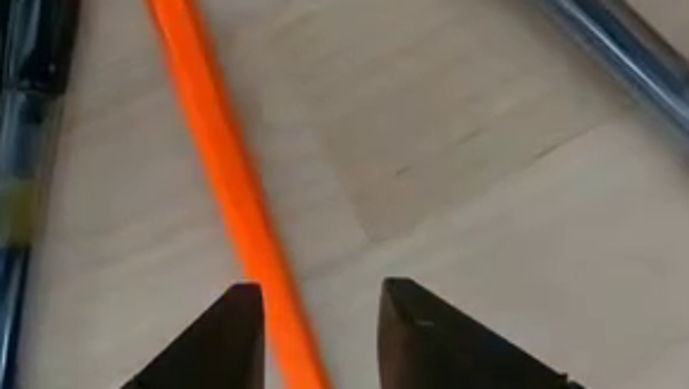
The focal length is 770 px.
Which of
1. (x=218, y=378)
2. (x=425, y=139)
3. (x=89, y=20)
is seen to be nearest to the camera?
(x=218, y=378)

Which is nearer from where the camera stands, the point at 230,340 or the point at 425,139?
the point at 230,340

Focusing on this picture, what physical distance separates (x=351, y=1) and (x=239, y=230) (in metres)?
0.04

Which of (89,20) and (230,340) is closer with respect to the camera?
(230,340)

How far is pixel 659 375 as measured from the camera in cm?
16.1

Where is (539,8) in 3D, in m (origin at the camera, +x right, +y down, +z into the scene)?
(0.032, -0.031, 0.133)

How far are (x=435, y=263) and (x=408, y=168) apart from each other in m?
0.02

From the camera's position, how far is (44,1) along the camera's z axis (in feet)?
0.35

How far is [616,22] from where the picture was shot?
0.437ft

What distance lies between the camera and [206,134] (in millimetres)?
122

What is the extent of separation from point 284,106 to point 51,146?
38 mm

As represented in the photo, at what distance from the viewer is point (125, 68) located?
11.9 cm

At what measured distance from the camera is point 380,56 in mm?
129

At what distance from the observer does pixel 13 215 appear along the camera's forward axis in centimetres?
11.4

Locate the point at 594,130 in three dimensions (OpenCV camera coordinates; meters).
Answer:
(0.043, -0.011, 0.143)

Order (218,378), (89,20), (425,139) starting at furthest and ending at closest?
(425,139)
(89,20)
(218,378)

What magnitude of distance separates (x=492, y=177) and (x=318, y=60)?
3.8cm

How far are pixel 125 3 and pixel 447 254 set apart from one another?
71mm

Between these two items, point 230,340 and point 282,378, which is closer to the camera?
point 230,340

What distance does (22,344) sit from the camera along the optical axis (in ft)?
0.40

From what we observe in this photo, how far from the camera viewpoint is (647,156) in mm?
147

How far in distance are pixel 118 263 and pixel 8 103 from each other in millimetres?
33

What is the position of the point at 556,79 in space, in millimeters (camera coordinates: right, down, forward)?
(36, -20, 138)
